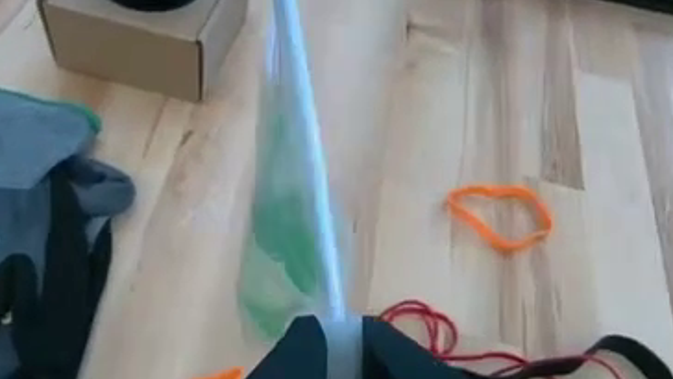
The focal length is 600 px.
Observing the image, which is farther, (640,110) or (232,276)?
(640,110)

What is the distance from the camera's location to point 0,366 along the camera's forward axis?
262 millimetres

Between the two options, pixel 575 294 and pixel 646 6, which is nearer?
pixel 575 294

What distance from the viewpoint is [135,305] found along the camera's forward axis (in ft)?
0.998

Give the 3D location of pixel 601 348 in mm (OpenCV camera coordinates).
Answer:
(145, 88, 333)

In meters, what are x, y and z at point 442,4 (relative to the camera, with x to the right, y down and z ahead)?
(0.084, -0.147, 0.506)

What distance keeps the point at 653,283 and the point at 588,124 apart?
128 millimetres

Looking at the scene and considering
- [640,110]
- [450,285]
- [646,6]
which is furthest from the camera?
[646,6]

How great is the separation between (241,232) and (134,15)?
14.8 centimetres

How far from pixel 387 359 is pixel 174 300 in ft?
0.809

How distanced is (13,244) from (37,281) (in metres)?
0.027

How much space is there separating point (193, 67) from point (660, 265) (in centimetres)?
31.3

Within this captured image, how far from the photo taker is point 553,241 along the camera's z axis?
0.377 metres

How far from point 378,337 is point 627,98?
44.0 centimetres

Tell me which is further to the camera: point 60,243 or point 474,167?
point 474,167

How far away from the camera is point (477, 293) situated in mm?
345

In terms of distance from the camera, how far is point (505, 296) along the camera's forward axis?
34.6cm

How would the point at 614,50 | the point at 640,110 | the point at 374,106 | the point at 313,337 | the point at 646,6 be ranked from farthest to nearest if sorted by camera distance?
the point at 646,6 > the point at 614,50 > the point at 640,110 > the point at 374,106 > the point at 313,337

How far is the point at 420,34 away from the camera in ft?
1.569

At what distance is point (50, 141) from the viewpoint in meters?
0.329

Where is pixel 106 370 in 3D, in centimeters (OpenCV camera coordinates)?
(-11.4, 8.9, 28.0)

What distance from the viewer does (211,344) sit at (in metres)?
0.299

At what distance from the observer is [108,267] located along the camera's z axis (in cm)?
31.2
